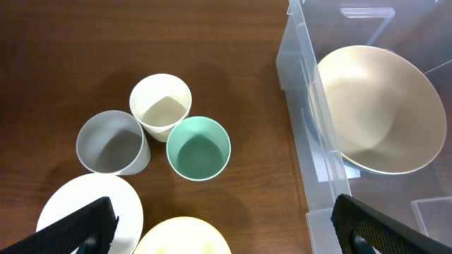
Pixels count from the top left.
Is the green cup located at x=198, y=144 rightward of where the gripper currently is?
no
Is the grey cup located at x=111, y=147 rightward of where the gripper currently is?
no
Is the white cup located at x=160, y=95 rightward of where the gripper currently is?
no
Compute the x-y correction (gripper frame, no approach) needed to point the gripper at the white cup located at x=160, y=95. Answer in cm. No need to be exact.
To center the white cup located at x=160, y=95 on the tool axis, the gripper moves 9 cm left and 3 cm down.
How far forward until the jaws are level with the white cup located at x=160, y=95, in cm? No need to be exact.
The white cup located at x=160, y=95: 25 cm.
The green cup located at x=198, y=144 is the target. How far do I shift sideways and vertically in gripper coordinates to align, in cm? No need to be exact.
Move the gripper 4 cm left and 10 cm down.
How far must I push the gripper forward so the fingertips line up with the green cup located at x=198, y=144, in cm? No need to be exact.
23 cm from the fingertips.
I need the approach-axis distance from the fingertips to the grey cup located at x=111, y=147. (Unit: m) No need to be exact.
0.21 m forward.
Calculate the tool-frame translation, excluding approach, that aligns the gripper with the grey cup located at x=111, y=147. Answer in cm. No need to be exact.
The sideways and vertical offset from the gripper's axis to the grey cup located at x=111, y=147 is 16 cm left and 10 cm down.
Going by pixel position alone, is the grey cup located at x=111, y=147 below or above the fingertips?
The grey cup located at x=111, y=147 appears above the fingertips in the shot.
